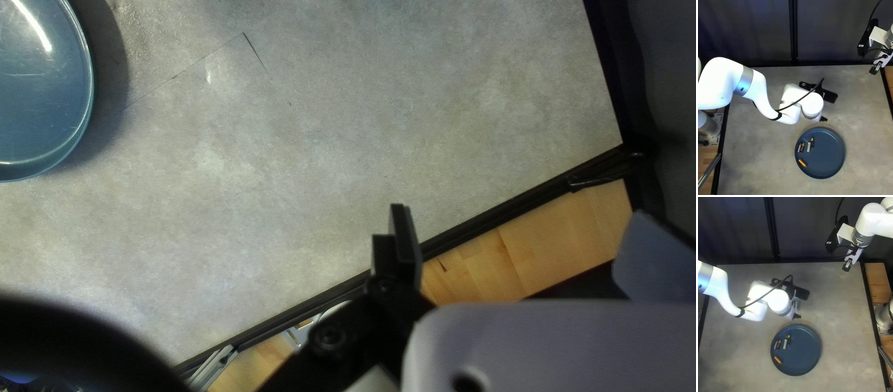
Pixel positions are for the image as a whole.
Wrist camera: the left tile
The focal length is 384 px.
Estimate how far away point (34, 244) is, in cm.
44.9
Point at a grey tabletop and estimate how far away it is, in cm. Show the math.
Pixel: (304, 160)
Endpoints: (21, 181), (543, 181)
Size in the image = 543 − 21 = 522 px
Physical size ≈ 58.4 cm
Distance = focal length × physical size / size in the image = 384 × 58.4 / 522 = 43.0 cm
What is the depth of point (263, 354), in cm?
52.4
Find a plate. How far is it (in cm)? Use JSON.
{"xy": [40, 94], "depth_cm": 38.5}
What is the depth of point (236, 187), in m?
0.431
